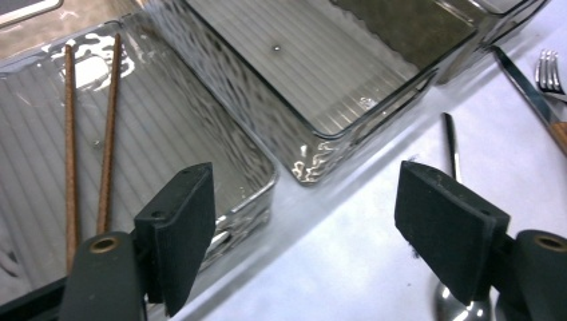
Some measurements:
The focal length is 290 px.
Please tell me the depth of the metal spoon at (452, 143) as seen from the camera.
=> 24.9 cm
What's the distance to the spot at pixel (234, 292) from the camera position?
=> 18.9 cm
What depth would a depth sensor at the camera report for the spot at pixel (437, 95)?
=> 27.4 cm
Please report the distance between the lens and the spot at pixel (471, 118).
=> 26.4 cm
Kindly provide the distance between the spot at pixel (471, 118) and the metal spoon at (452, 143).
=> 3.9 cm
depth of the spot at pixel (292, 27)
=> 30.1 cm
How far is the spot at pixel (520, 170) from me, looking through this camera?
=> 24.2 cm
